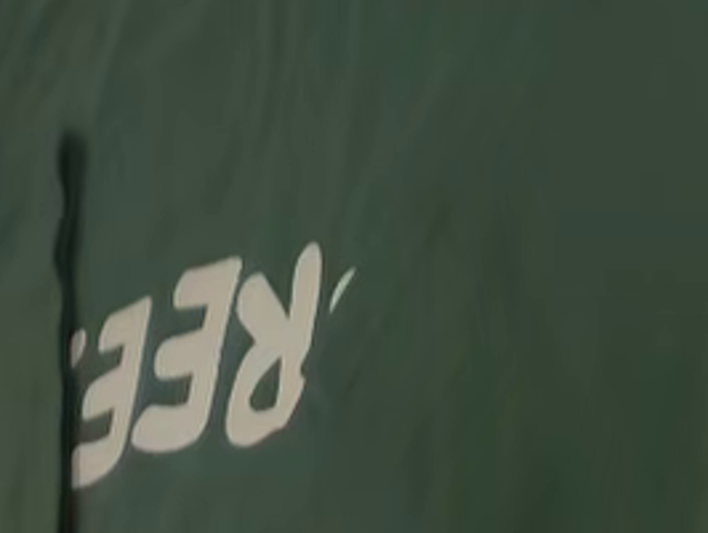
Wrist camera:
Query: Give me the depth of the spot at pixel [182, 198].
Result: 0.469 m
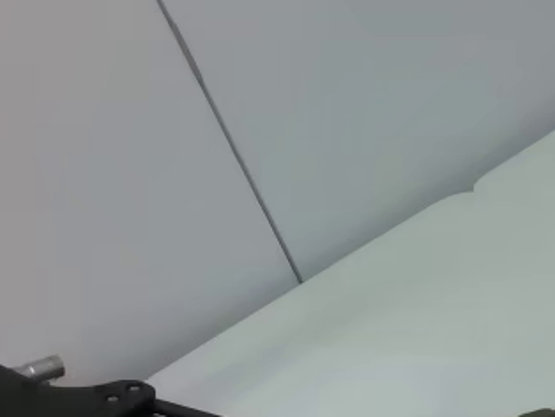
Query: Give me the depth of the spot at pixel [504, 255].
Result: 0.734 m
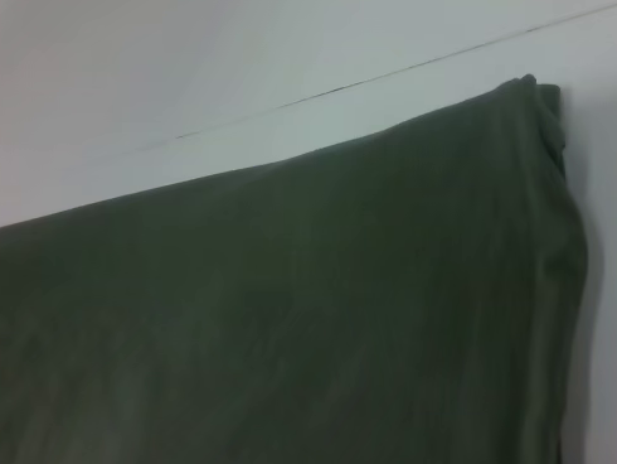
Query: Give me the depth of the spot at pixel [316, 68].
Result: 0.447 m
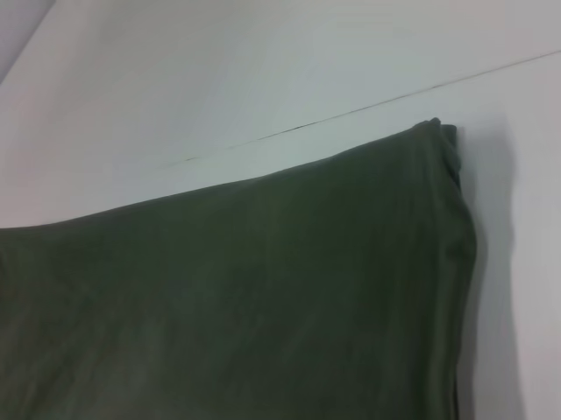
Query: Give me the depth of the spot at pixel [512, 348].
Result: 0.245 m
